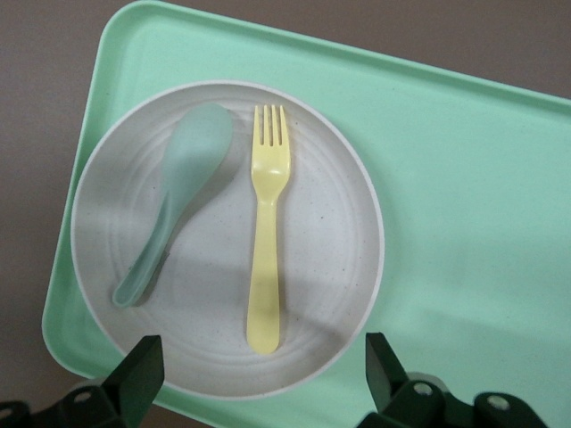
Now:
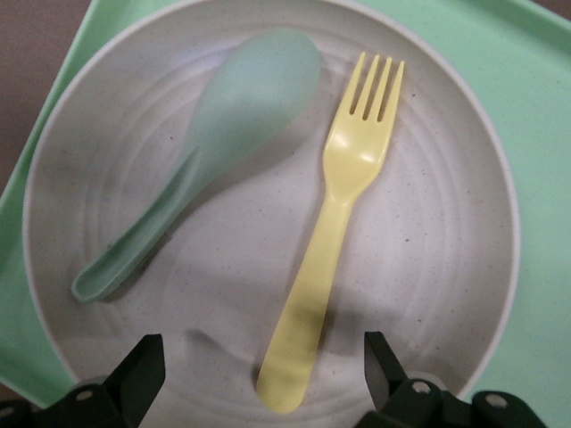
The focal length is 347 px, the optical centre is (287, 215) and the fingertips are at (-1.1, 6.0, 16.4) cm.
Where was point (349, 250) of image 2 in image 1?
[285, 233]
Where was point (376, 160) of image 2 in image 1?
[283, 171]
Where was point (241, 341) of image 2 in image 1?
[231, 312]
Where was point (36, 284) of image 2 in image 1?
[90, 302]
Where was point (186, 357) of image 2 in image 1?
[198, 331]
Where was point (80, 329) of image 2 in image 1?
[125, 327]
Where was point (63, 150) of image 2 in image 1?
[88, 212]
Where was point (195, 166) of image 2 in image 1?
[170, 204]
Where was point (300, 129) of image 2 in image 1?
[233, 161]
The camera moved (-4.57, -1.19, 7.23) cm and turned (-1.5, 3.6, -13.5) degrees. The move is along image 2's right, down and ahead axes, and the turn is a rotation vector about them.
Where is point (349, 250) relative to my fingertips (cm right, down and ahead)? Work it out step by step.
Same point in image 1: (285, 233)
Lens distortion: small
With the camera's turn undone = (285, 233) rotated by (1.5, -3.6, 13.5) degrees = (260, 220)
Disparity in x = 260 - 349 = -89 px
Pixels from centre = 260 - 287 = -27 px
Depth = (focal length * move right - pixels from centre * move ahead) / disparity = (347 * (-4.57) - (-27) * 7.23) / (-89) = (-1585.79 - (-195.21)) / (-89) = -1390.58 / (-89) = 15.6 cm
Right of the camera = (x - centre x) * depth / focal length = (349 - 287) * 15.6 / 347 = 2.8 cm
Down from the camera = (y - centre y) * depth / focal length = (250 - 215) * 15.6 / 347 = 1.6 cm
From the fingertips = (right, down, depth) - fingertips = (2.8, 1.6, 15.6) - (-1.1, 6.0, 16.4) = (3.9, -4.4, -0.8) cm
Would closing now pinch that exact spot? no
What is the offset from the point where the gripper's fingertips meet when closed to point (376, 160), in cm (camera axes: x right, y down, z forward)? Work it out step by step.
Same point in image 1: (283, 171)
Lens distortion: small
With the camera's turn undone = (283, 171) rotated by (1.5, -3.6, 13.5) degrees = (273, 159)
Disparity in x = 273 - 376 = -103 px
Pixels from centre = 273 - 287 = -14 px
Depth = (focal length * move right - pixels from centre * move ahead) / disparity = (347 * (-4.57) - (-14) * 7.23) / (-103) = (-1585.79 - (-101.22)) / (-103) = -1484.57 / (-103) = 14.4 cm
Right of the camera = (x - centre x) * depth / focal length = (376 - 287) * 14.4 / 347 = 3.7 cm
Down from the camera = (y - centre y) * depth / focal length = (160 - 215) * 14.4 / 347 = -2.3 cm
From the fingertips = (right, down, depth) - fingertips = (3.7, -2.3, 14.4) - (-1.1, 6.0, 16.4) = (4.8, -8.3, -2.0) cm
Would closing now pinch that exact spot? no
